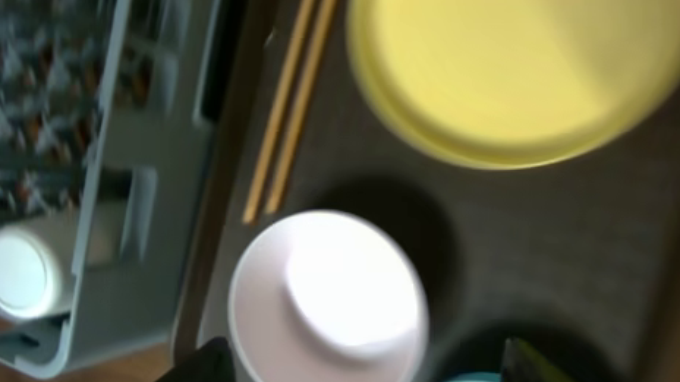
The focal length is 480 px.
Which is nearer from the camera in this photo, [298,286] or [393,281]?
[393,281]

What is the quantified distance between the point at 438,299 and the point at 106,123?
217 millimetres

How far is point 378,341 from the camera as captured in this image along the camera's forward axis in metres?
0.303

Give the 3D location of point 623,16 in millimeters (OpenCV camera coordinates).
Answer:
(156, -96, 256)

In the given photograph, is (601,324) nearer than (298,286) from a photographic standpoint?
Yes

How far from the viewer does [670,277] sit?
0.813ft

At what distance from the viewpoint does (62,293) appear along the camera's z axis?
0.913 feet

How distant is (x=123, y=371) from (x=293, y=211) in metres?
0.204

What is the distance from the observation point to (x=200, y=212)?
1.122 ft

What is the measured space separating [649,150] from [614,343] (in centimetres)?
11.0

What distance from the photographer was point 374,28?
0.299 m

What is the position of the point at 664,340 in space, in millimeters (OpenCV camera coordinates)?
(178, 82, 248)

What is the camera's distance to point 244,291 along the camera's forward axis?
308mm

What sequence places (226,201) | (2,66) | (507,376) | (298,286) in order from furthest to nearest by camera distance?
1. (2,66)
2. (226,201)
3. (298,286)
4. (507,376)

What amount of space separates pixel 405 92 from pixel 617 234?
0.486 feet

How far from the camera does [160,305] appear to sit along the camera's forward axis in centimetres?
33.4

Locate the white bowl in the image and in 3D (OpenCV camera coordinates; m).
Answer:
[326,312], at (-0.009, 0.081, 0.314)

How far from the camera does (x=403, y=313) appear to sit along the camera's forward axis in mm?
295
